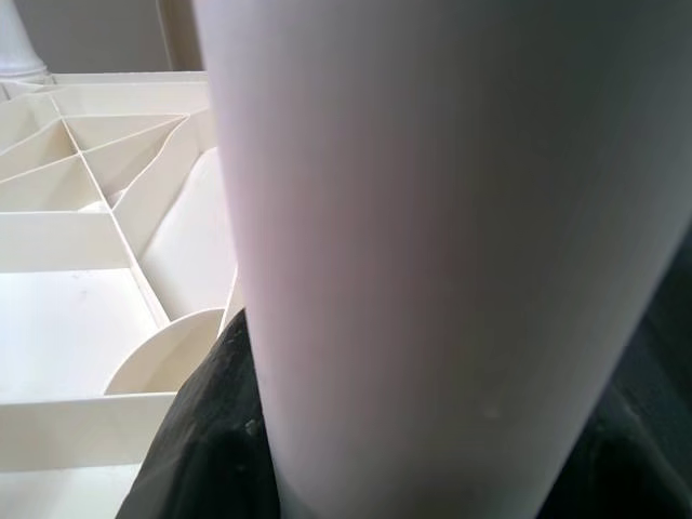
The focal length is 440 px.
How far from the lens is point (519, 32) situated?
0.124 ft

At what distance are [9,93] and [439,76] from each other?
20.50 inches

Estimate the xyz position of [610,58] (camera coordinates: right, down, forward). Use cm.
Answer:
(2.3, -1.7, 3.9)

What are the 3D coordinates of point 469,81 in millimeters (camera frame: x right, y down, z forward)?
(11, -15, 39)

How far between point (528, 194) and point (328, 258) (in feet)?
0.072

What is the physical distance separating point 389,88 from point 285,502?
0.183 feet

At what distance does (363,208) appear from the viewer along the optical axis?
0.046 m

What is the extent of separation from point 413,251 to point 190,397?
0.038 meters

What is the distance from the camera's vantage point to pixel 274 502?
0.059m

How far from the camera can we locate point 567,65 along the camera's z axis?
39 millimetres

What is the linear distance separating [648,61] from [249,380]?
58 millimetres

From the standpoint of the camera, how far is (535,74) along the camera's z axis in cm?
3.9

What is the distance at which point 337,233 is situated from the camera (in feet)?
0.157

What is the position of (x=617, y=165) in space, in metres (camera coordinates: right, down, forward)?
(0.027, -0.009, 0.043)

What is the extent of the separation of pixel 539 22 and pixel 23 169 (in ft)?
1.351

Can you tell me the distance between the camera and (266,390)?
0.058 metres

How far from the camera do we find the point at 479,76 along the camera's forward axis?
1.53 inches

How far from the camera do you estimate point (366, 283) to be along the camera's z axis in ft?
0.161
